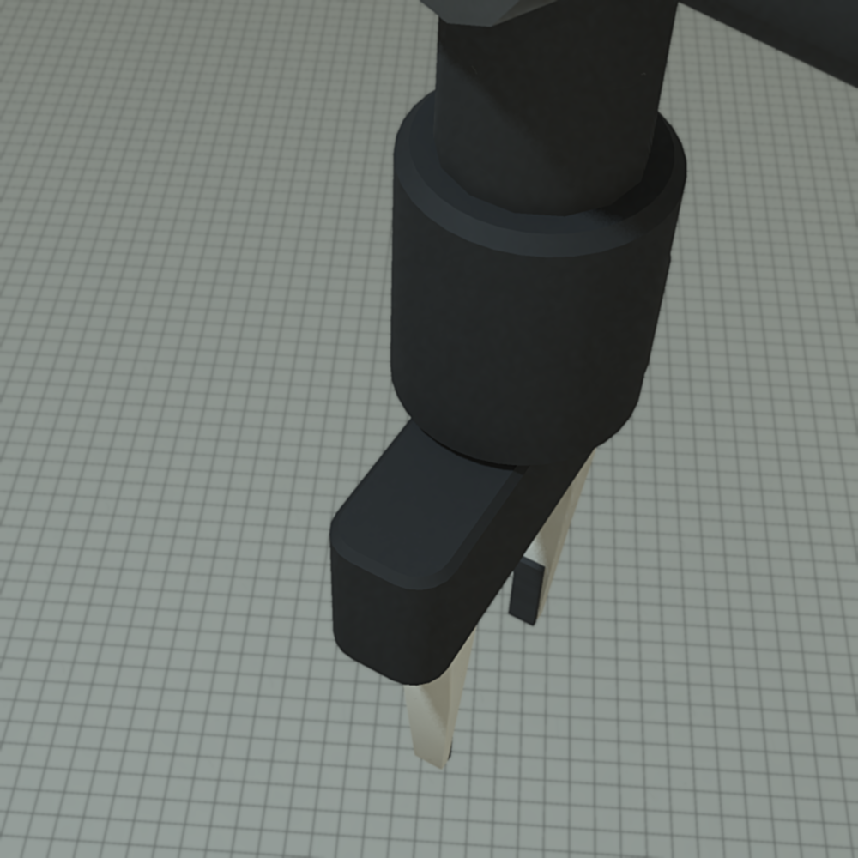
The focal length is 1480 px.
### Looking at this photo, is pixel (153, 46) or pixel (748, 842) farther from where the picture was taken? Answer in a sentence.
Depth comparison of pixel (153, 46) and pixel (748, 842): the farther is pixel (153, 46).

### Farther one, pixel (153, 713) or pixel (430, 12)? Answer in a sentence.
Of pixel (153, 713) and pixel (430, 12), the more distant from the viewpoint is pixel (430, 12).

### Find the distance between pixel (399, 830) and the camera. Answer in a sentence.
The estimated depth of pixel (399, 830) from the camera is 1.44 m.

